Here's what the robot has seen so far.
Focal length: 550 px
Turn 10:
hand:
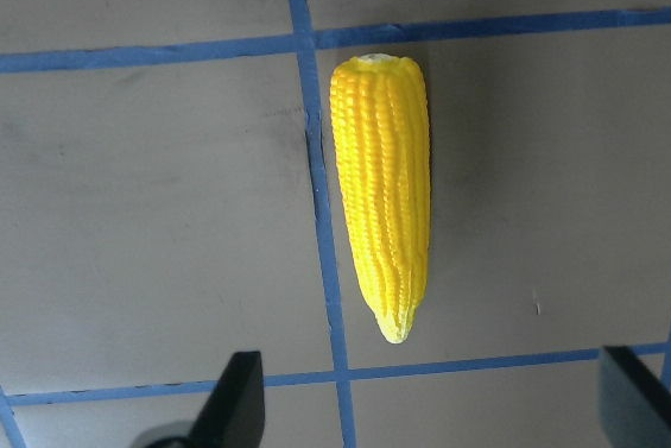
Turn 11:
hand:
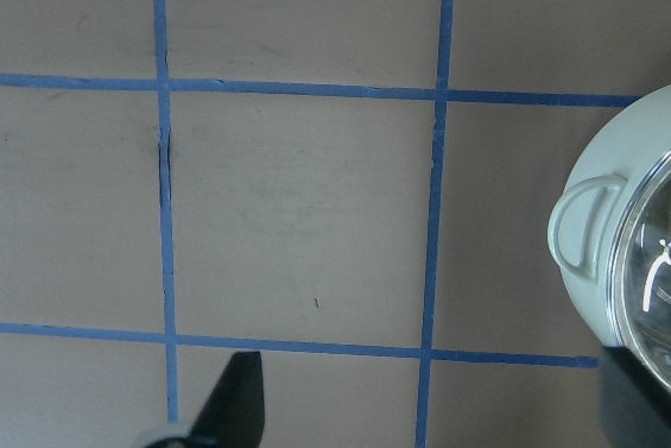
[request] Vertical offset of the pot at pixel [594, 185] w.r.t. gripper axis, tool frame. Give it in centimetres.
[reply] Up 2.4cm
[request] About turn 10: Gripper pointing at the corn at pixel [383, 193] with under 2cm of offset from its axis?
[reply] No
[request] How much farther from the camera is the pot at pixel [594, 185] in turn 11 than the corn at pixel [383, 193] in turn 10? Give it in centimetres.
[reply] 6.6cm
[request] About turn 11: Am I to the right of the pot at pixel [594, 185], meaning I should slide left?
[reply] No
